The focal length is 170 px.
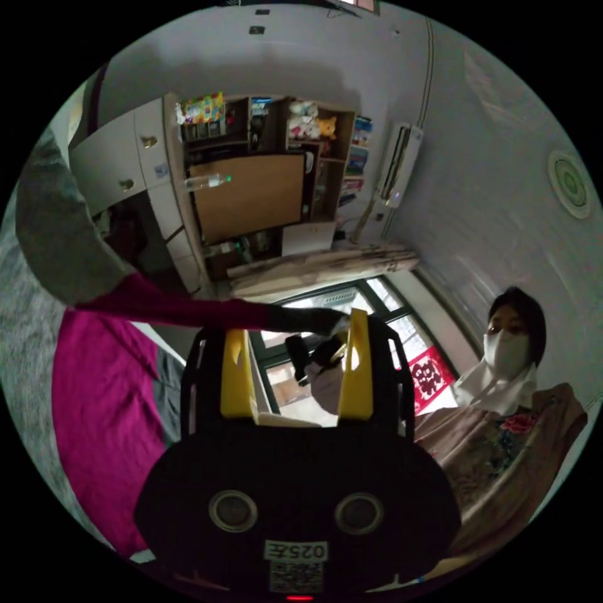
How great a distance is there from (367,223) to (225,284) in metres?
1.75

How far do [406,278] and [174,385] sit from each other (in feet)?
7.46

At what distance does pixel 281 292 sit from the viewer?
3.950 feet

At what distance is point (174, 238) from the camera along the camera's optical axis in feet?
2.47

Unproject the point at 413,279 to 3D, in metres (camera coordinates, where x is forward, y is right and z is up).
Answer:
(1.791, 1.281, 0.326)

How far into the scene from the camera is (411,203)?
1.62 m

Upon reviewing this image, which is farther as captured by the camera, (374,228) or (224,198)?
(374,228)

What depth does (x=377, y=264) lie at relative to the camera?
1.51 meters

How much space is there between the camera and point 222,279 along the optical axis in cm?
133.9

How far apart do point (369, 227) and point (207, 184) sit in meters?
1.88

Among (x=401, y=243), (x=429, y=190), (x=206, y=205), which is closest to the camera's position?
(x=206, y=205)

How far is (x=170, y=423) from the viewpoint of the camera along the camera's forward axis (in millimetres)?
267

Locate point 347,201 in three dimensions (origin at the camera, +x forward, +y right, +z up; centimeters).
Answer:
(144.8, 41.4, 100.1)

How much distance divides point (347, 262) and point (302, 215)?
561mm

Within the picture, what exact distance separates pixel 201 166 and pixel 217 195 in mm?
205

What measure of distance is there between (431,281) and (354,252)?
969mm

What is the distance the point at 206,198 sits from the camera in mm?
820

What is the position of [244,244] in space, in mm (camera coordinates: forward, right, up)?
(1220, -451, 475)

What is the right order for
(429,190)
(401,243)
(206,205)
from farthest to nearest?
(401,243) → (429,190) → (206,205)

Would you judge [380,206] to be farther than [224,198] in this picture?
Yes

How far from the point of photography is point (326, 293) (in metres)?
1.91

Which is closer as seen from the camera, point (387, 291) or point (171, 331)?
point (171, 331)

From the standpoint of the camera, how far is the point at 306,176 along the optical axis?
1124 mm
